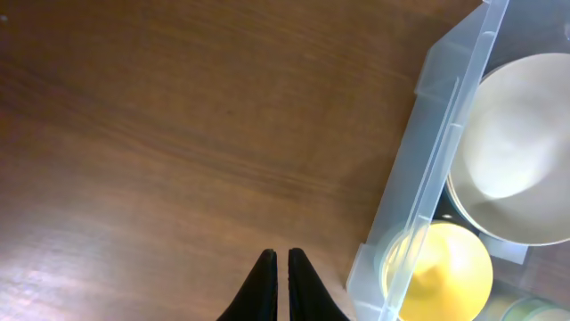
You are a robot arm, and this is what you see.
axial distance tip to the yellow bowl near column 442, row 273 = 17.7 cm.
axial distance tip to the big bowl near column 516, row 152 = 25.2 cm.
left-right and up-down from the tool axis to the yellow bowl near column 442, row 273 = Right by 18.6 cm, down by 19.7 cm.
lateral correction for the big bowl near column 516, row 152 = Right.
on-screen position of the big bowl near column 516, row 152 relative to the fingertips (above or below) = Above.
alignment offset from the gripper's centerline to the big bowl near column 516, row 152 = Right by 28.4 cm, down by 7.4 cm.
